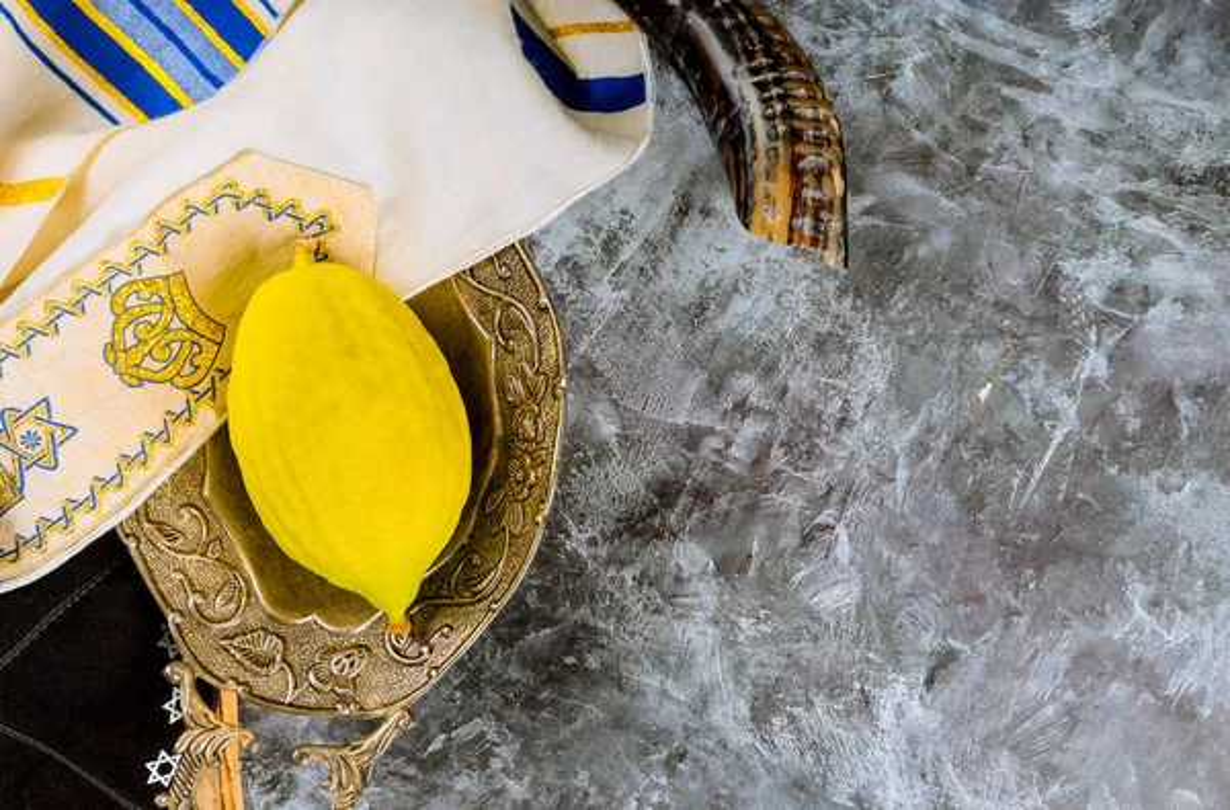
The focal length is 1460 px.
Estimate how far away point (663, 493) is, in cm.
54.5
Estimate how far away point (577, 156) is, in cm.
49.0
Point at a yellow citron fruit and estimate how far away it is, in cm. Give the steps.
Pixel: (347, 429)
Edges: (298, 253), (404, 630)
Size in pixels = √((404 - 298)² + (630 - 253)²) = 392 px
Actual size ≈ 12.1 cm
Depth = focal length · actual size / size in pixels = 1460 · 12.1 / 392 = 45.1 cm
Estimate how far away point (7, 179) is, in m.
0.51
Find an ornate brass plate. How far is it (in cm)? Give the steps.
Pixel: (324, 620)
Edges: (206, 677), (562, 353)
Size in pixels = √((562 - 206)² + (677 - 353)²) = 481 px
Actual size ≈ 16.5 cm
Depth = focal length · actual size / size in pixels = 1460 · 16.5 / 481 = 50.1 cm
